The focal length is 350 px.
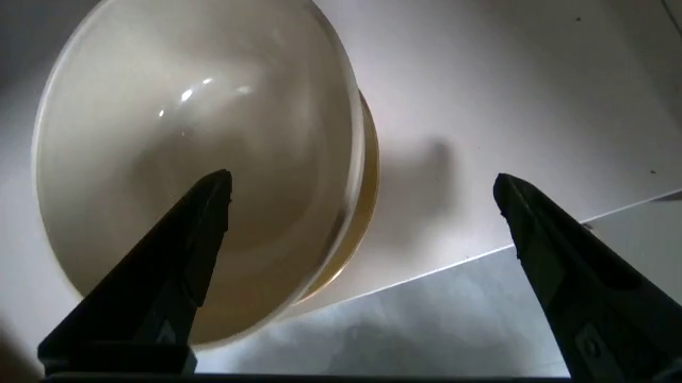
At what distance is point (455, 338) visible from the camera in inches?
21.64

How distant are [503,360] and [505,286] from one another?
0.366 feet

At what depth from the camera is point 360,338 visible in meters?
0.592

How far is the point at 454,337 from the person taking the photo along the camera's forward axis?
550 mm

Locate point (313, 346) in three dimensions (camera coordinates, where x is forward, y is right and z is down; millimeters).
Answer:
(615, -46, 276)

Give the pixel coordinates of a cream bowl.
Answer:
[190,179]

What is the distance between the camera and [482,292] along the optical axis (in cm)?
54.0

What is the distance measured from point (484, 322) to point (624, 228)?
9.36 inches

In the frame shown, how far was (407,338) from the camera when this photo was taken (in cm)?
57.1

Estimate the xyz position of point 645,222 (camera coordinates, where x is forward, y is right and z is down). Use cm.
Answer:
(48.0, 42.1, 4.6)

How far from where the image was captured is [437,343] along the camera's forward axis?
21.92 inches

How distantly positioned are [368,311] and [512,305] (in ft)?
0.733

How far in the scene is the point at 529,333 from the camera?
1.706ft

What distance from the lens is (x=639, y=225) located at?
48.1 centimetres

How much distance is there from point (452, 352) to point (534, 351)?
0.118m
